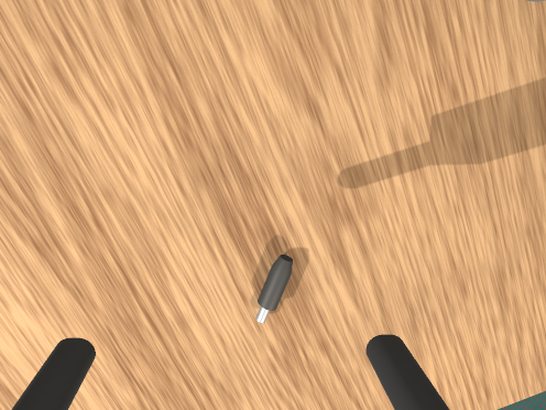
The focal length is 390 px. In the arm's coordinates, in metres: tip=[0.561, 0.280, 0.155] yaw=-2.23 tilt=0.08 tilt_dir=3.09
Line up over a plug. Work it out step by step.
Plug: at (274, 287)
Spot straight below the gripper: (225, 233)
Offset right in the image ≈ 0.025 m
Offset up in the image ≈ -0.026 m
Image right, in the arm's axes = (cos(yaw), sin(yaw)) = (cos(-2.23), sin(-2.23)) = (-0.612, -0.790)
Image up, in the arm's axes = (-sin(yaw), cos(yaw)) = (0.790, -0.612)
Move = offset right × image right + offset up × image up = 0.025 × (-0.612, -0.790) + (-0.026) × (0.790, -0.612) = (-0.036, -0.004) m
Goal = tip + move = (0.561, 0.280) + (-0.036, -0.004) = (0.525, 0.276) m
Length of the move = √((-0.036)² + (-0.004)²) = 0.036 m
Lined up to begin with (within 0.02 m)? 0.036 ≥ 0.02, so no
